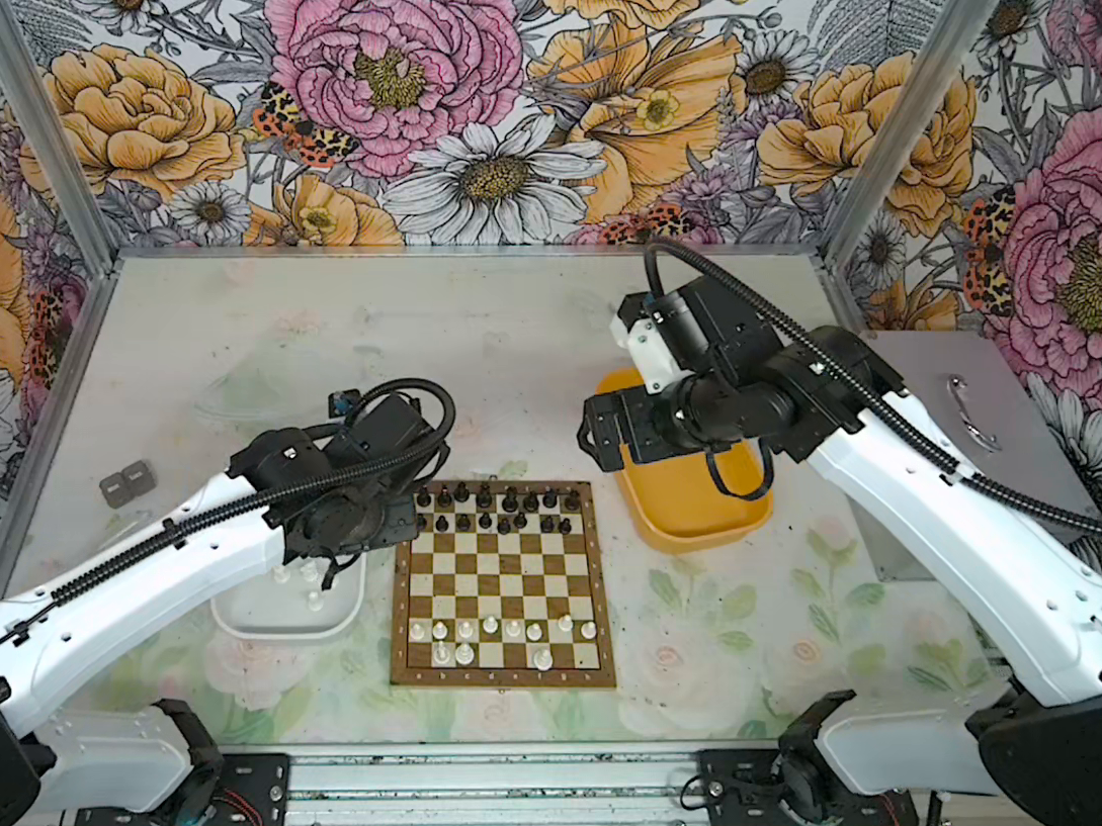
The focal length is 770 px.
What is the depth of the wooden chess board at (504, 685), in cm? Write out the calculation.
True span ≈ 23.4 cm
Edges: (393, 686), (614, 684)
Span in pixels = √((614 - 393)² + (686 - 684)²) = 221 px
Depth = focal length × true span / span in pixels = 770 × 23.4 / 221 = 81.5 cm
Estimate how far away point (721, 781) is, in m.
0.75
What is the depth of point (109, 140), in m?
1.13
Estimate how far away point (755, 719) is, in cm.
80.5
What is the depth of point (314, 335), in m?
1.14
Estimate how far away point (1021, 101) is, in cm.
89.8
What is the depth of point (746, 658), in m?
0.84
